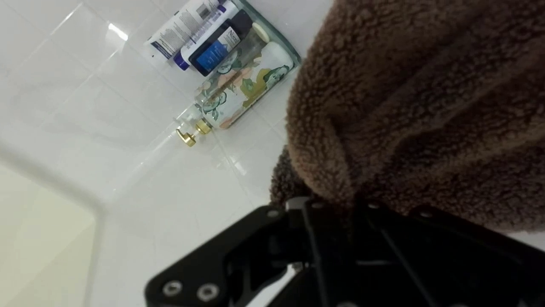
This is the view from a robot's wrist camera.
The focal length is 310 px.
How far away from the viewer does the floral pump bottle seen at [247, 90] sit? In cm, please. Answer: Somewhere near 68.9 cm.
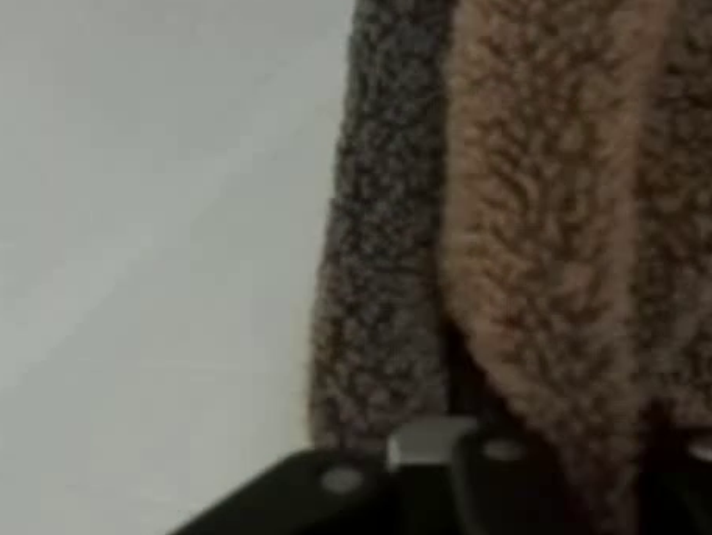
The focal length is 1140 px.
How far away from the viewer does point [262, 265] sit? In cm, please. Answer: Somewhere near 88.1 cm.
